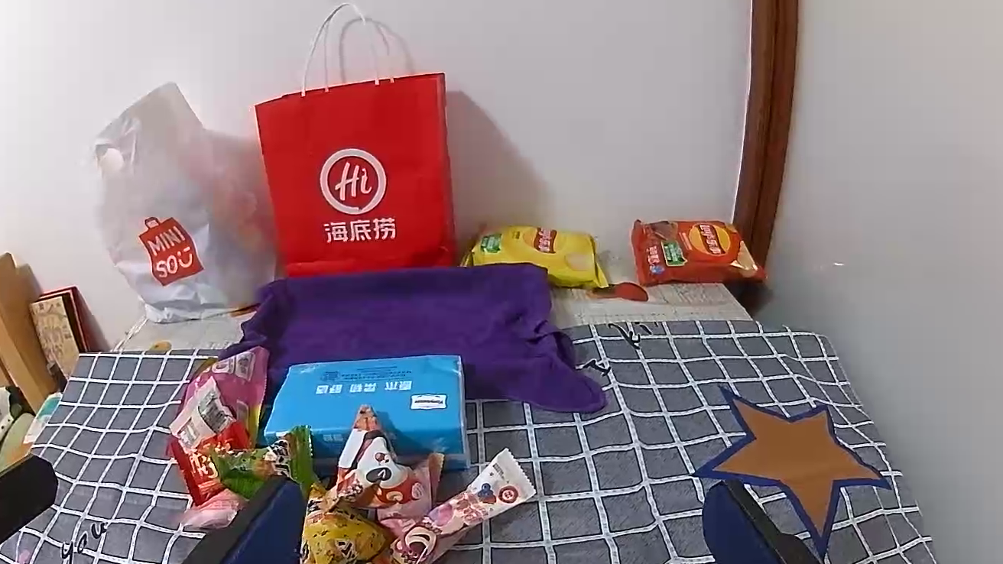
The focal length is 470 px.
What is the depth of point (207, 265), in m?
0.523
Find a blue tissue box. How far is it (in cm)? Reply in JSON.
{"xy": [416, 397], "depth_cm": 35.1}
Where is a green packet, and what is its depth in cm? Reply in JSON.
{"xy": [241, 468], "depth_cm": 26.8}
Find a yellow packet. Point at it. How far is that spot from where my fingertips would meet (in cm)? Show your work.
Where the fingertips would meet: at (507, 476), depth ~ 12.9 cm
Yellow packet: at (569, 254), depth ~ 61.6 cm
Ahead = object depth - fingertip depth = 61.6 - 12.9 = 48.7 cm
Right of the fingertips ~ 8.6 cm
Down from the fingertips ~ -15.8 cm
Distance = sqrt(ahead**2 + right**2 + down**2) = sqrt(48.7**2 + 8.6**2 + (-15.8)**2) = 51.9 cm
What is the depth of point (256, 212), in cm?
57.0
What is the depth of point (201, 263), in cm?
51.8
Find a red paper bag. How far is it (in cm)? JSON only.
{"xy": [356, 158], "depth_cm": 51.0}
